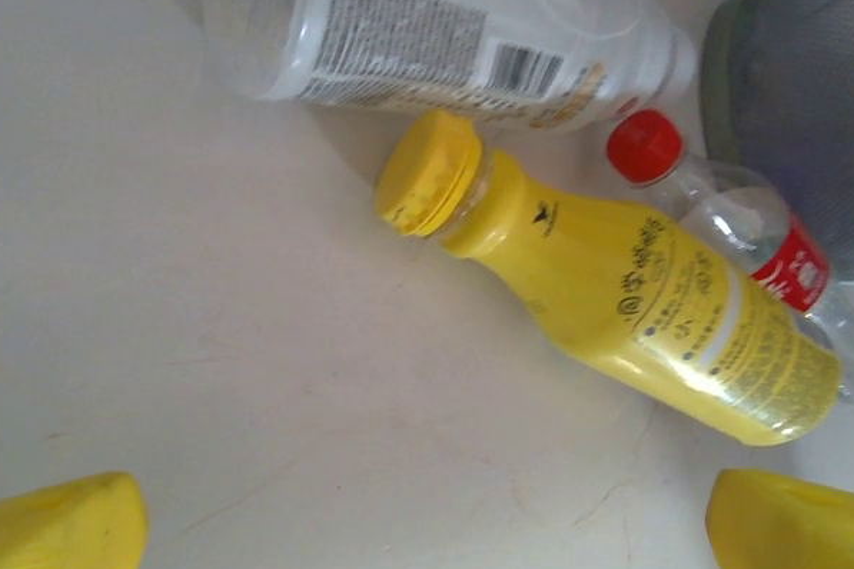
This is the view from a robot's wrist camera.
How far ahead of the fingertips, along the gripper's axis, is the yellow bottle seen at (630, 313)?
10.4 centimetres in the pointing direction.
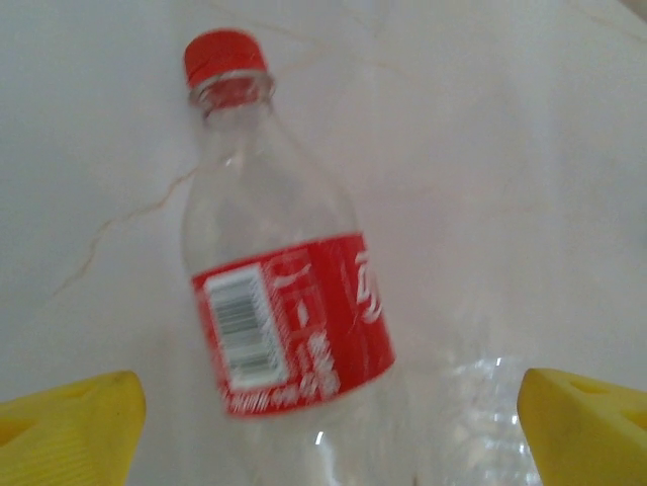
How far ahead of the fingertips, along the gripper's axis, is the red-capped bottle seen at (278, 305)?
2.4 centimetres in the pointing direction.
